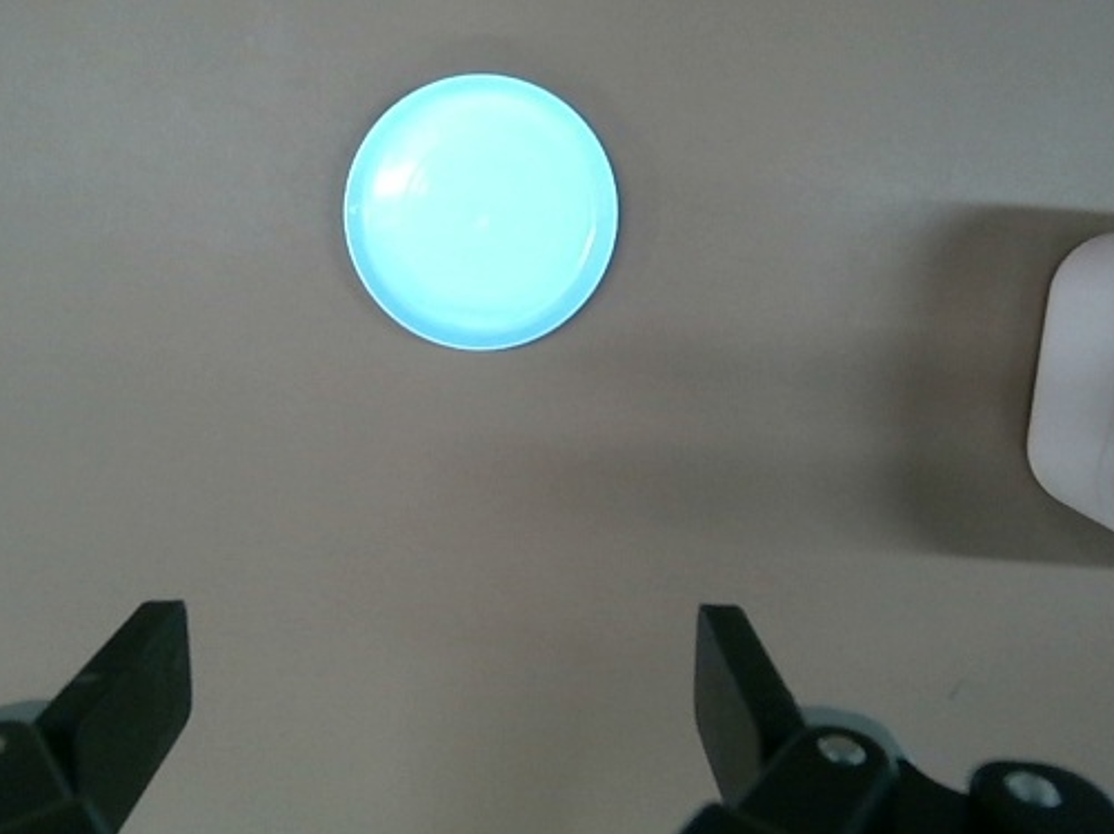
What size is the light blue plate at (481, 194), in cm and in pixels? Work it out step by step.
Real span ≈ 18.4 cm
Edge pixels: (481, 76), (481, 350)
Span in pixels = 350 − 76 = 274 px
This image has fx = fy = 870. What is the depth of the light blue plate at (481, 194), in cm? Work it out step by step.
Distance from the camera = focal length × real span / span in pixels = 870 × 18.4 / 274 = 58.4 cm
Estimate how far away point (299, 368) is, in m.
0.608
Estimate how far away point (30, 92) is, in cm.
58.6
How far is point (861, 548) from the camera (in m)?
0.629
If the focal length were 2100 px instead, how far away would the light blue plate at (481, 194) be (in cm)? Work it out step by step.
Distance from the camera = focal length × real span / span in pixels = 2100 × 18.4 / 274 = 141.0 cm
